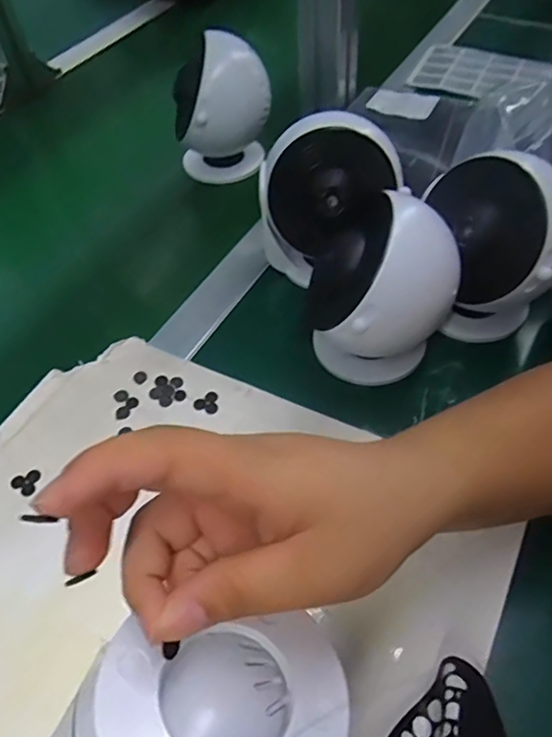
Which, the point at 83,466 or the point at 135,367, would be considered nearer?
the point at 83,466

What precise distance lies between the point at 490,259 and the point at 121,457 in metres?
0.31

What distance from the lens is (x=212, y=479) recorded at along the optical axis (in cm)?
16.9

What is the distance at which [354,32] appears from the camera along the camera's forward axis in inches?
20.19

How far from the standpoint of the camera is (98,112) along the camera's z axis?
45.25 inches

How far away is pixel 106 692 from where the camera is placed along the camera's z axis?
0.603 ft

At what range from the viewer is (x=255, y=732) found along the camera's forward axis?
0.656 ft

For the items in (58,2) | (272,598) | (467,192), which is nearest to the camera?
(272,598)

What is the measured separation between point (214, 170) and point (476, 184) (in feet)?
1.02

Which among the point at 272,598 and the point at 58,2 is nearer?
the point at 272,598

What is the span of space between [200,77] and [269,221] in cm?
17.9

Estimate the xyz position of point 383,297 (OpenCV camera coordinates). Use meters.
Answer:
(0.065, -0.042, 0.347)

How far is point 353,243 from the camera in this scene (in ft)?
1.27

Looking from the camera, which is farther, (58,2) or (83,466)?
(58,2)

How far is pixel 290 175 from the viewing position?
43.4 cm

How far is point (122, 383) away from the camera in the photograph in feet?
1.42

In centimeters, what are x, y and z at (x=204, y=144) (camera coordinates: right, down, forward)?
(-7.1, -22.1, 57.7)

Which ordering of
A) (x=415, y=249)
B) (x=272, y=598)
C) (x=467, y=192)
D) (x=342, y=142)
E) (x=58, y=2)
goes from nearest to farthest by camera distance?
(x=272, y=598), (x=415, y=249), (x=467, y=192), (x=342, y=142), (x=58, y=2)

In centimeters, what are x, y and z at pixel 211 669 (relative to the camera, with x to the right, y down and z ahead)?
(-2.5, 11.6, 21.5)

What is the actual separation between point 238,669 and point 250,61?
523 mm

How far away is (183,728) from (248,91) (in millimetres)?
528

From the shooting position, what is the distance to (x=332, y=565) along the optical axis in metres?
0.18

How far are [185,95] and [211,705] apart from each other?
517 millimetres
